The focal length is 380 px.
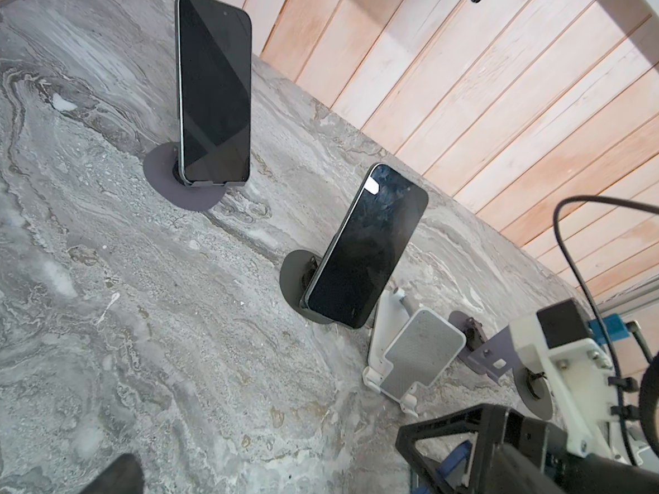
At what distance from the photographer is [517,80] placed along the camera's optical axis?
60.4 cm

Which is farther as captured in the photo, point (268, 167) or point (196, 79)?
point (268, 167)

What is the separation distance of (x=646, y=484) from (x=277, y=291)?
297 mm

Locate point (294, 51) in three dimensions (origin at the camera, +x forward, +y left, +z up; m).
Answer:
(0.602, 0.057, 0.289)

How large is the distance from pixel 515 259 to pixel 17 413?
79.6 centimetres

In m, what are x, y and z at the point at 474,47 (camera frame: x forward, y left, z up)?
(0.579, -0.217, 0.279)

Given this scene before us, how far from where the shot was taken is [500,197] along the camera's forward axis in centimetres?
74.5

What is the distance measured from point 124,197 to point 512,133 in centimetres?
61.0

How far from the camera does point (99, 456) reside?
0.235m

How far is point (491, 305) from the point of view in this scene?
0.625m

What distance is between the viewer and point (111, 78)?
1.340 feet

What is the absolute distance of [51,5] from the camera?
0.413 meters

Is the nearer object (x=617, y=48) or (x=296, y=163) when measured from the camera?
(x=296, y=163)

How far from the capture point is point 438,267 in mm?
590

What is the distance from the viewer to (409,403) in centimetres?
39.7

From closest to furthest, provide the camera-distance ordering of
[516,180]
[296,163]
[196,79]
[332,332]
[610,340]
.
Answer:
[610,340] → [196,79] → [332,332] → [296,163] → [516,180]

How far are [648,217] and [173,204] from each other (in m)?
0.852
